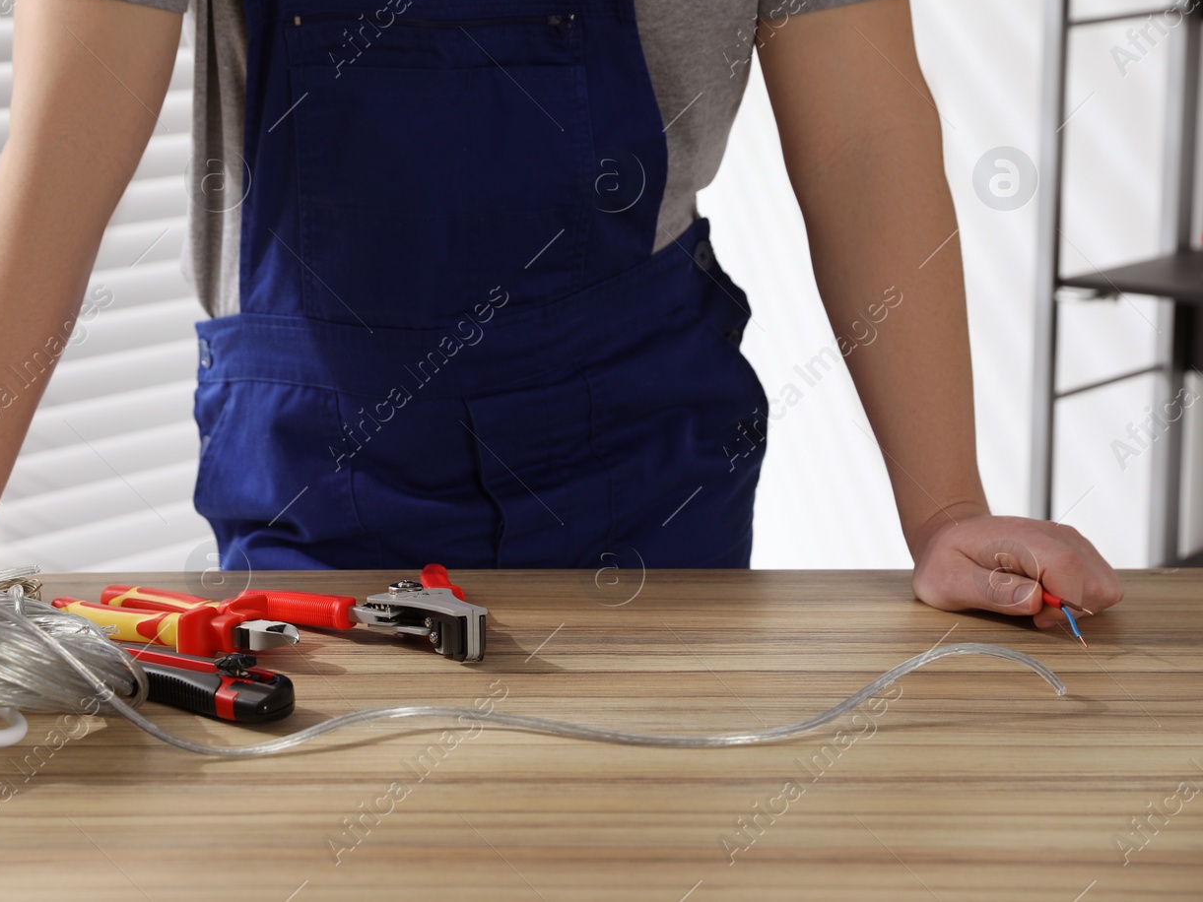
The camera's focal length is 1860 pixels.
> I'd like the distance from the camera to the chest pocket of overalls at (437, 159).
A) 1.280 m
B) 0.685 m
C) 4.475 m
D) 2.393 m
A) 1.280 m
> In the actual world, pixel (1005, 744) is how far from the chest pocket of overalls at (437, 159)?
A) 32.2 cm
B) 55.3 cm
B) 55.3 cm
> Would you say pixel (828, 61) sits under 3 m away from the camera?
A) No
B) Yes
B) Yes
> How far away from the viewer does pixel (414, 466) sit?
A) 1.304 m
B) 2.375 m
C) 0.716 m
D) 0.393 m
A) 1.304 m
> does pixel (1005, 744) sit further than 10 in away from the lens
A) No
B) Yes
B) Yes
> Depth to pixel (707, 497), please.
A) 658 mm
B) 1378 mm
B) 1378 mm
